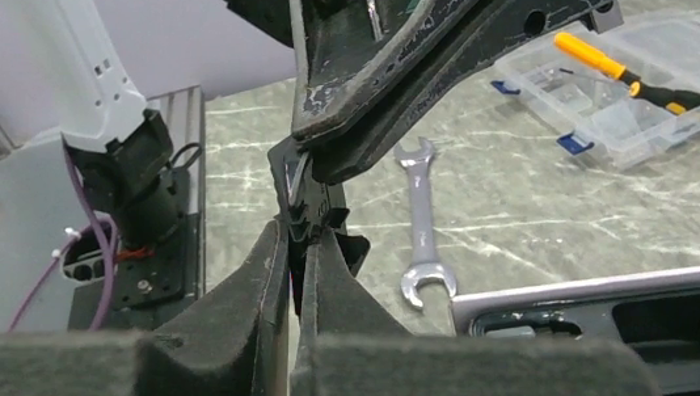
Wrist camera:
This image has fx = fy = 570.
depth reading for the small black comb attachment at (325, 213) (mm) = 142
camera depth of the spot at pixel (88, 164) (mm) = 488
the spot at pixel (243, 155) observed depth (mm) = 689
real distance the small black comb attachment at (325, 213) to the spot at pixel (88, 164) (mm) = 413
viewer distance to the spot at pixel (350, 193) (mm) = 601
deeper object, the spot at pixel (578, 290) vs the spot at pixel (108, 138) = spot at pixel (108, 138)
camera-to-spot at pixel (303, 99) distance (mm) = 141
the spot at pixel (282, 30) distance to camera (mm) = 301
